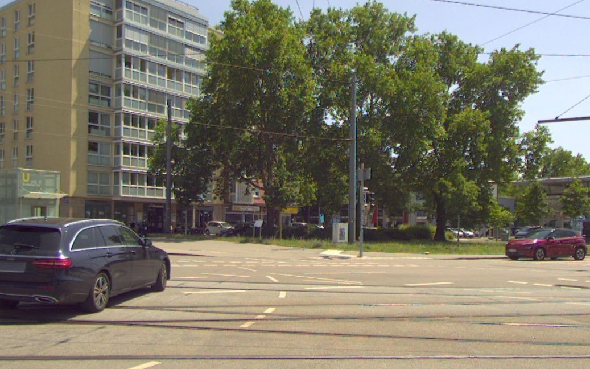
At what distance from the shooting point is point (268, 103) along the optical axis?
45.1 metres

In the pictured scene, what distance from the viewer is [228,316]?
8.26 m

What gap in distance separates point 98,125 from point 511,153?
37.3 m

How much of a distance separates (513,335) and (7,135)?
58.8 meters

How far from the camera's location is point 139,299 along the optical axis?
32.1ft

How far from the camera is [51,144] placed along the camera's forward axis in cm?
5104

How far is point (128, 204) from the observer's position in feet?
182

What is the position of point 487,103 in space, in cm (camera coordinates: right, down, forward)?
(1656, -661, 5036)

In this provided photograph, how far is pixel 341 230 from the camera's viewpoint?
3399 centimetres

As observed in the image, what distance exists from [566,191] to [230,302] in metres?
36.6

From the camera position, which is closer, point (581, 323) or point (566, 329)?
point (566, 329)

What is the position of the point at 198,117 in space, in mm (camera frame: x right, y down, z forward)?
(-8249, -5480, 47584)

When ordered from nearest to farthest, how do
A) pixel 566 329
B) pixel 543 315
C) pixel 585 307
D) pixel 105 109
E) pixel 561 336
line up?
pixel 561 336 < pixel 566 329 < pixel 543 315 < pixel 585 307 < pixel 105 109

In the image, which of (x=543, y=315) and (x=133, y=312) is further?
(x=543, y=315)

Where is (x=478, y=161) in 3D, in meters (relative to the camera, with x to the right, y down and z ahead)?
(16.43, -1.90, 52.11)

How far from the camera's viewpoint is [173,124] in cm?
4909

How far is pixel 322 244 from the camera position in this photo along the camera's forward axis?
31.5m

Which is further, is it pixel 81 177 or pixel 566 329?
pixel 81 177

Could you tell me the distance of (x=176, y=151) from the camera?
1870 inches

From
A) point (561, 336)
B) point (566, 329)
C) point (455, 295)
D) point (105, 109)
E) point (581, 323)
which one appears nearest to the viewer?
point (561, 336)

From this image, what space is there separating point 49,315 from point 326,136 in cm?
3948

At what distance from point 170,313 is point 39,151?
49554 millimetres

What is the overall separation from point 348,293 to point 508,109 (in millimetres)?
50517
